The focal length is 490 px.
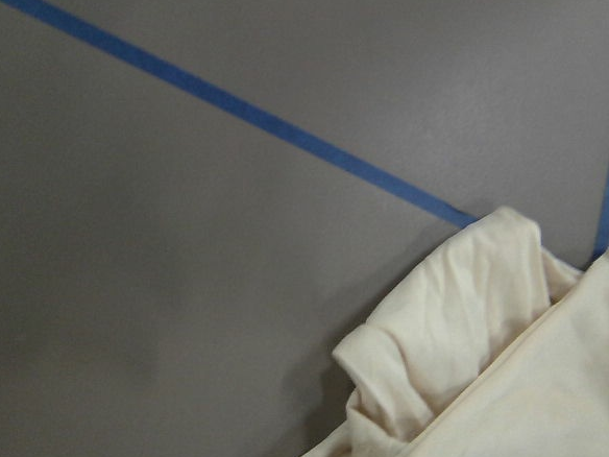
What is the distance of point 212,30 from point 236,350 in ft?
0.518

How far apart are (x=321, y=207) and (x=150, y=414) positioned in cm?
12.2

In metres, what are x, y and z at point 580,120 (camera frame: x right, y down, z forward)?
(0.170, -0.067, 0.297)

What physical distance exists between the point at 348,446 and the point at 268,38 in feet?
0.666

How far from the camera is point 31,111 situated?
218mm

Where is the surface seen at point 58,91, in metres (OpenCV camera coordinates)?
(-0.112, -0.063, 0.223)

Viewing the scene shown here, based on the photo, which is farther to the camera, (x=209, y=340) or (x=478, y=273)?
(x=478, y=273)

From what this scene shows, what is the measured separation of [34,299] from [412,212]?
182 millimetres

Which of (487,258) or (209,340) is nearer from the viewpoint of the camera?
(209,340)

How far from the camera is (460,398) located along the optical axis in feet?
0.751

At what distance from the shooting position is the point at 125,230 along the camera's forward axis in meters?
0.219

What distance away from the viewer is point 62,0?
0.229 meters

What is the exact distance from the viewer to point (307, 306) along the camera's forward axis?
0.232 metres

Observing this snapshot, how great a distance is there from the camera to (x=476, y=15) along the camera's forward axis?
292 millimetres

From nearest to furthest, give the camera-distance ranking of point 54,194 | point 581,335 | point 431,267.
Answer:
point 54,194 → point 431,267 → point 581,335

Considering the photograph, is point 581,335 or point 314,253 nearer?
point 314,253

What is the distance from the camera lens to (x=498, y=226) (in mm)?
250

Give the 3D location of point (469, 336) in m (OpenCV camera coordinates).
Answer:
(0.084, 0.055, 0.245)

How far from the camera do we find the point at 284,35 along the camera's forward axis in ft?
0.840

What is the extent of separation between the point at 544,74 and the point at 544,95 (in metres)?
0.015

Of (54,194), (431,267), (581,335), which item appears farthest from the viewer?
(581,335)

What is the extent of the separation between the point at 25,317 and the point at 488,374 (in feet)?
0.700

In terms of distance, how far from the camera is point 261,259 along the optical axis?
0.761 feet
